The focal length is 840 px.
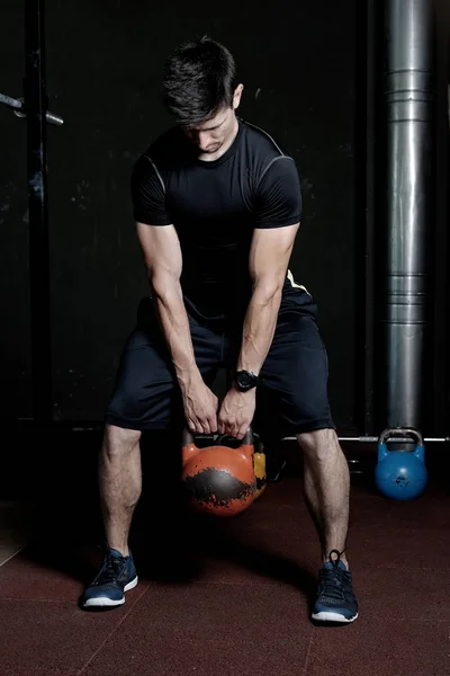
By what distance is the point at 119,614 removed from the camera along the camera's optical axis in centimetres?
234

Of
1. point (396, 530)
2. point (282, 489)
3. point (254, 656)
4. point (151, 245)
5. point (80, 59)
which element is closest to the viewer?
point (254, 656)

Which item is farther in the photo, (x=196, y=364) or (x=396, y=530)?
(x=396, y=530)

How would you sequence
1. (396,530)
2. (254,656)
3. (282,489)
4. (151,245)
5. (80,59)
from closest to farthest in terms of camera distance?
(254,656), (151,245), (396,530), (282,489), (80,59)

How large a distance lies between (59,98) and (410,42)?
1934mm

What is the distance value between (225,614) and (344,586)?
1.12 feet

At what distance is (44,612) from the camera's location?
7.73 ft

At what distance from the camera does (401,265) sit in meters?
3.93

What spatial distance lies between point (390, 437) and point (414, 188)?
115cm

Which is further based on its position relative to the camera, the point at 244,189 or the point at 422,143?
the point at 422,143

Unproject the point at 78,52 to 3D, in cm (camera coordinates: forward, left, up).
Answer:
(463, 81, 157)

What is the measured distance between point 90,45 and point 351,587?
3.41 metres

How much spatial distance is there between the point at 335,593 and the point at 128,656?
0.60 metres

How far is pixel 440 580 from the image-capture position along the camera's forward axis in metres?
2.59

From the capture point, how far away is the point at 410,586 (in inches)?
100

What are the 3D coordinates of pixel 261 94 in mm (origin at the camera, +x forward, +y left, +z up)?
(4562, -198, 1322)

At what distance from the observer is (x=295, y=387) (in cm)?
238

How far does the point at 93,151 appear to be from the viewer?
467cm

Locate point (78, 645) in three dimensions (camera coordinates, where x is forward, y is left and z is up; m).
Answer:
(2.13, 0.37, -0.78)

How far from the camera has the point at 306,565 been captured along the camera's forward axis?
9.01 feet

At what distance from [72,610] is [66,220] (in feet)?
9.15

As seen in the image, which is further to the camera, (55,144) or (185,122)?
(55,144)

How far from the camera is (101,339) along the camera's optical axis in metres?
4.76
